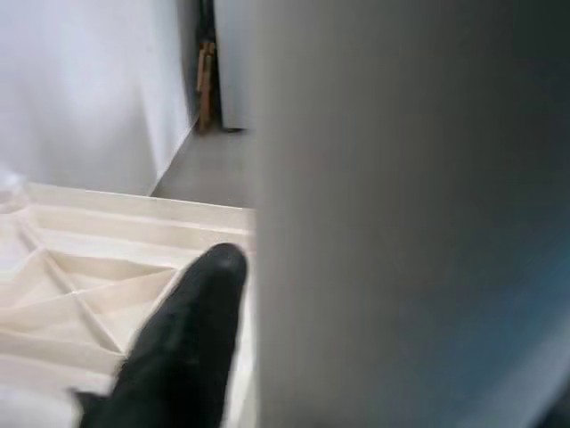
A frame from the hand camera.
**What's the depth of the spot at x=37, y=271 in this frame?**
0.415 m

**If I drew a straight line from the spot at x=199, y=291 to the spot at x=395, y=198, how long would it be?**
0.050 m

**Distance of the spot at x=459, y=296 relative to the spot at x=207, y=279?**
0.053 m

